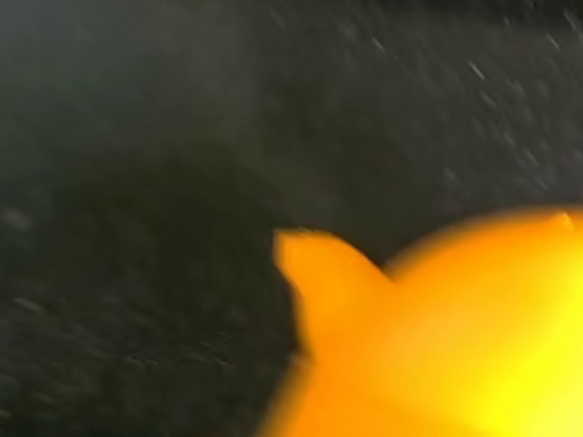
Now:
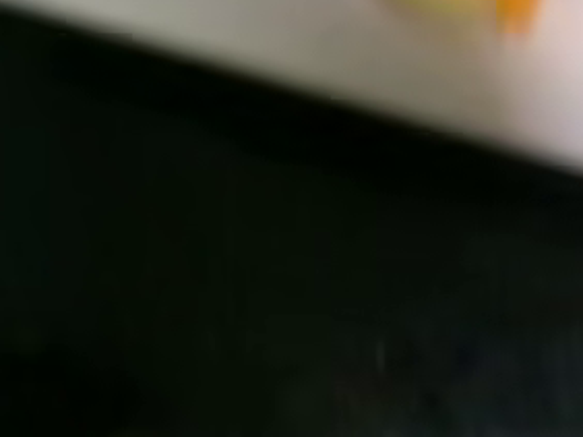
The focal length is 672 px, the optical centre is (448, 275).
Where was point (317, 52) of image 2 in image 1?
out of view
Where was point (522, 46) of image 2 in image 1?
out of view
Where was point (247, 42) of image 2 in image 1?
out of view
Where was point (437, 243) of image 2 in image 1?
out of view
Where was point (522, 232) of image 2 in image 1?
out of view
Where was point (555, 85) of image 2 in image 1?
out of view
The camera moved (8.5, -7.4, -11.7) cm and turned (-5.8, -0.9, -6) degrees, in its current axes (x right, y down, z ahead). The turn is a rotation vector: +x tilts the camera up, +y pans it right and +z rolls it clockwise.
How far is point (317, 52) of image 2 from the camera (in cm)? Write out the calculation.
In image 1: out of view, so can't triangulate
Depth by eye ≈ 20.8 cm
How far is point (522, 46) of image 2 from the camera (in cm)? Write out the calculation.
In image 1: out of view, so can't triangulate
Depth by eye ≈ 20.5 cm
